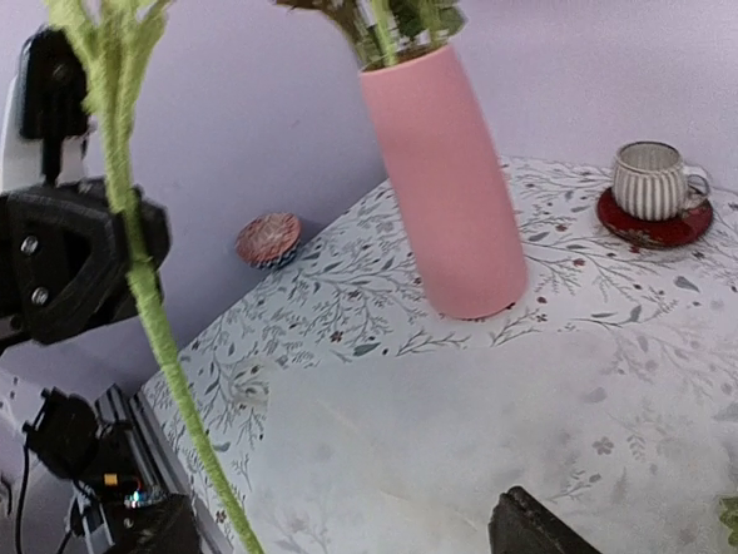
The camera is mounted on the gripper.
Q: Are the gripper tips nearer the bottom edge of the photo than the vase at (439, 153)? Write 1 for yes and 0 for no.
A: 1.
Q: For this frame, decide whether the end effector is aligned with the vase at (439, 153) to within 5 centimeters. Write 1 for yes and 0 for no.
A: 0
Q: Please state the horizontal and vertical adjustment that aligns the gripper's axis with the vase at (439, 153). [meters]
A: Move 0.083 meters right and 0.054 meters up.
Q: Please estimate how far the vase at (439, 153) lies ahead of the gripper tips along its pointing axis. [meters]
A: Around 0.291 meters to go.
